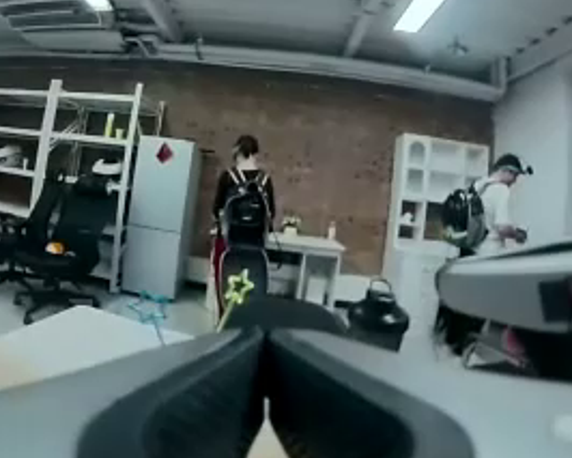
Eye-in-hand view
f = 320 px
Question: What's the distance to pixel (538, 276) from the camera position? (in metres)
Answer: 0.138 metres.

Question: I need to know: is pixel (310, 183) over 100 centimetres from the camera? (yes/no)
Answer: Yes.

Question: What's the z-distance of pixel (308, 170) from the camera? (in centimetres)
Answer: 336.0 centimetres.

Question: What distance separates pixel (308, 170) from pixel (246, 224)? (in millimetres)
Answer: 1425 millimetres.

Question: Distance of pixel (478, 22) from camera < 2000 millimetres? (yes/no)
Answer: No.

